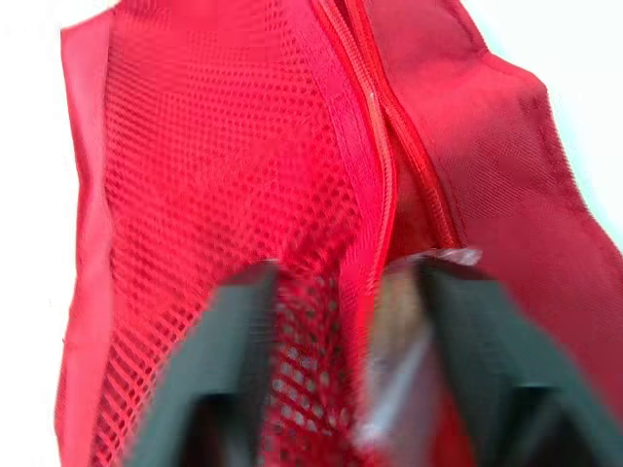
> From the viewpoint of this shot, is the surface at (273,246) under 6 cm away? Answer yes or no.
no
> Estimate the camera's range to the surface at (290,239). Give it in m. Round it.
approximately 0.11 m
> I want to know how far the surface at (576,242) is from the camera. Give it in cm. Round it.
approximately 9 cm
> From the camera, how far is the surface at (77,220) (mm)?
approximately 166 mm
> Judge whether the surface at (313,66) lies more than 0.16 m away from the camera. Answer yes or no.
no
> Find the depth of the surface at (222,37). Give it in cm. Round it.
approximately 15 cm
